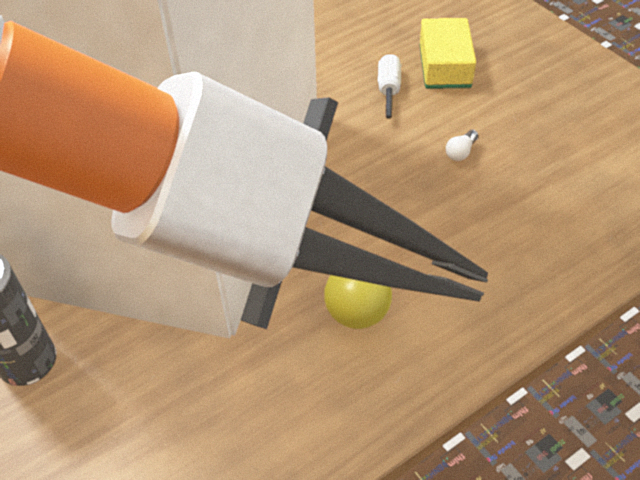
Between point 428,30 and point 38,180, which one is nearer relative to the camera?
point 38,180

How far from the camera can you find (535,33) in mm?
990

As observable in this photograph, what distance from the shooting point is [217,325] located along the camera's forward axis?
27.49 inches

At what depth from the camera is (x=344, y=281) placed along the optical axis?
26.82 inches

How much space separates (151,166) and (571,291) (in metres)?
0.57

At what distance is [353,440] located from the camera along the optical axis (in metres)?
0.65

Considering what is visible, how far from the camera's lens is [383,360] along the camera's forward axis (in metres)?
0.69

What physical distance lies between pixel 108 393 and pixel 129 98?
47.7 cm

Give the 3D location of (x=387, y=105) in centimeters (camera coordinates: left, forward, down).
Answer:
(-7.7, 88.4, -15.4)

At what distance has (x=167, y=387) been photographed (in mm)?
681

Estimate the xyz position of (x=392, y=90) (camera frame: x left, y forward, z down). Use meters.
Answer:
(-0.085, 0.904, -0.175)

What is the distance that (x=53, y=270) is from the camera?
696mm

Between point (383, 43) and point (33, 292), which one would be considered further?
point (383, 43)

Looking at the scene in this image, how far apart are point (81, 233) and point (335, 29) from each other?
50.4cm

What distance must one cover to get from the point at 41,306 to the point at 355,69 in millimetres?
466

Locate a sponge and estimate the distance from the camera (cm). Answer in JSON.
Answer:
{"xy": [447, 53], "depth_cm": 90.4}

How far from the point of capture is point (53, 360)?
691 millimetres
